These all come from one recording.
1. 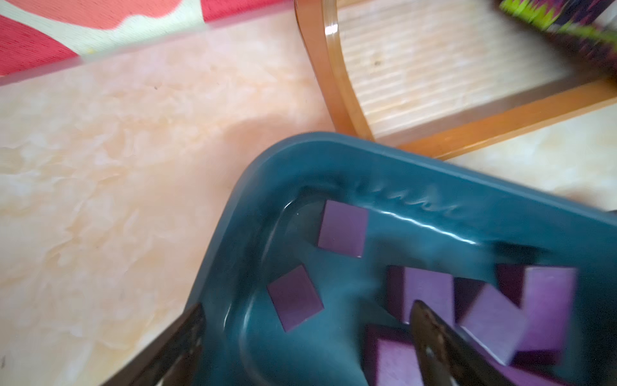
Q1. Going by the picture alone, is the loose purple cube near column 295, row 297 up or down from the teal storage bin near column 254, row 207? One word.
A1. down

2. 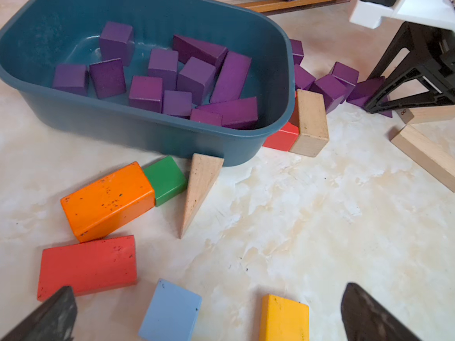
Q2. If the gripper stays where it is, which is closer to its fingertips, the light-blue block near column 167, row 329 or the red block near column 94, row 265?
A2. light-blue block

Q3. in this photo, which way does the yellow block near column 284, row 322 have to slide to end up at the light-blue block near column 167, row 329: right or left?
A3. left

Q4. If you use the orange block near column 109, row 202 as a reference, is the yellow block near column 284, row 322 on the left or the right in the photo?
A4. right

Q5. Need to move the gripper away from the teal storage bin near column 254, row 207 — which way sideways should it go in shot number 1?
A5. right

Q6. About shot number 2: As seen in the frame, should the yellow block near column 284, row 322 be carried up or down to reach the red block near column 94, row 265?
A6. up

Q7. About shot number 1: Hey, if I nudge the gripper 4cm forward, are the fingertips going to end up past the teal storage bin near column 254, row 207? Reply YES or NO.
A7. NO

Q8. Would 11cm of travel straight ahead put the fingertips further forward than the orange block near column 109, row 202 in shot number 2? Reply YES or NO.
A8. YES

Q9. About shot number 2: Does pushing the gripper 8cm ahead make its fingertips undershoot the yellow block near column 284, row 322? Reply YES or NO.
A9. NO

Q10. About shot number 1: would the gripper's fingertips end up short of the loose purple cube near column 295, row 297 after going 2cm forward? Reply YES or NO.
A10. YES

